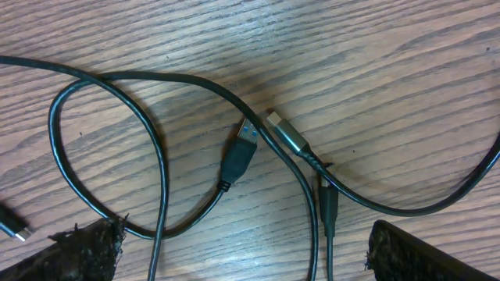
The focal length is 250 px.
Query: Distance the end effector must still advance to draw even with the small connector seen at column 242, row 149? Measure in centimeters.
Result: 6.5
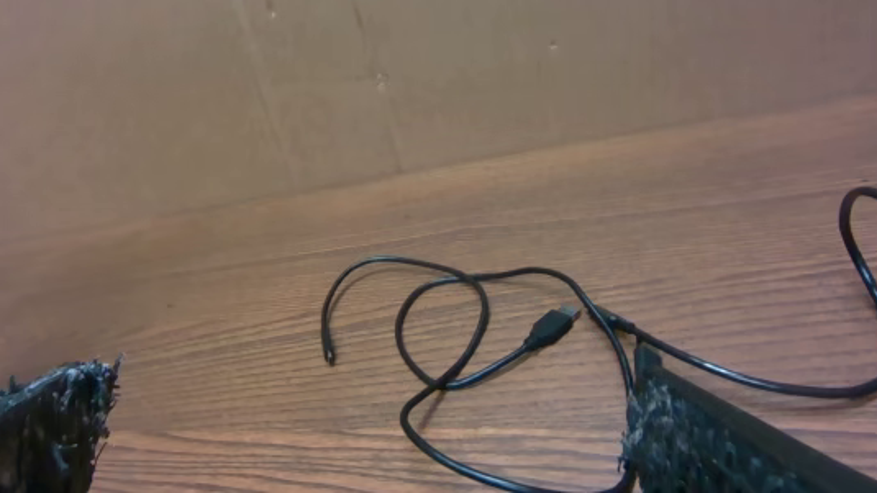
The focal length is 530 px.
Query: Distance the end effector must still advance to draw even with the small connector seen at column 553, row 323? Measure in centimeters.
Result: 21.1
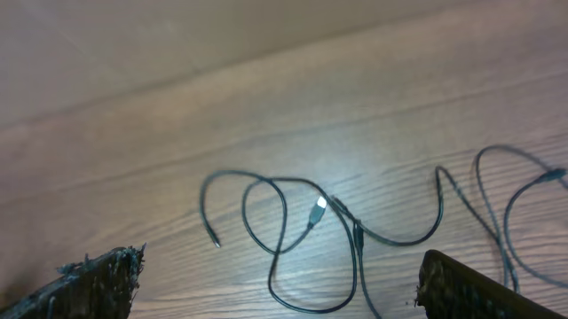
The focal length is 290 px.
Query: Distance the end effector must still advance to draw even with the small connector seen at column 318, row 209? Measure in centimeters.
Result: 28.1
